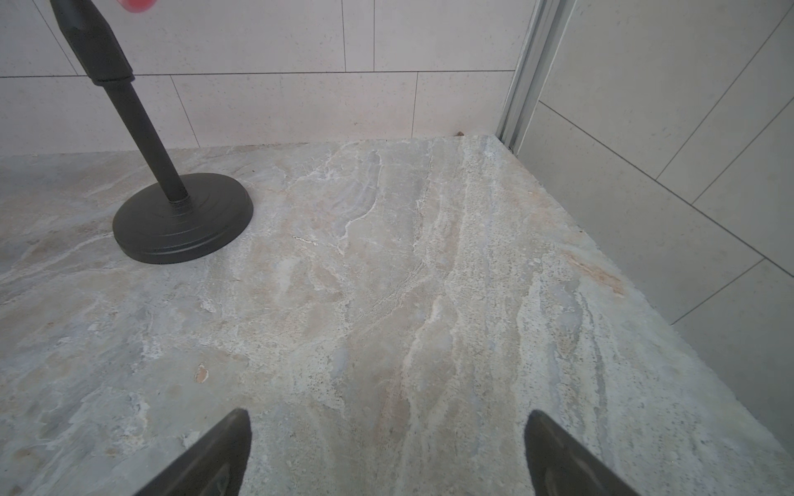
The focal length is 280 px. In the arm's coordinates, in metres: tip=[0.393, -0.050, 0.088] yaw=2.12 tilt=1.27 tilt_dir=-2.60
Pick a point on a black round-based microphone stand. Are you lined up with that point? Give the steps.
Black round-based microphone stand: at (186, 215)
Going straight down, the gripper lands at: (383, 476)
Error right in the image ≈ -0.188 m
Error up in the image ≈ 0.183 m
Image right, in the arm's axes = (cos(yaw), sin(yaw)) = (cos(2.12), sin(2.12)) = (-0.522, 0.853)
Image up, in the arm's axes = (-sin(yaw), cos(yaw)) = (-0.853, -0.522)
Move = error right × image right + error up × image up = -0.188 × (-0.522, 0.853) + 0.183 × (-0.853, -0.522) = (-0.058, -0.256) m
New position = tip + move = (0.393, -0.050) + (-0.058, -0.256) = (0.335, -0.306) m
Distance to move = √((-0.058)² + (-0.256)²) = 0.262 m
Lined up (within 0.02 m)? 0.262 ≥ 0.02, so no
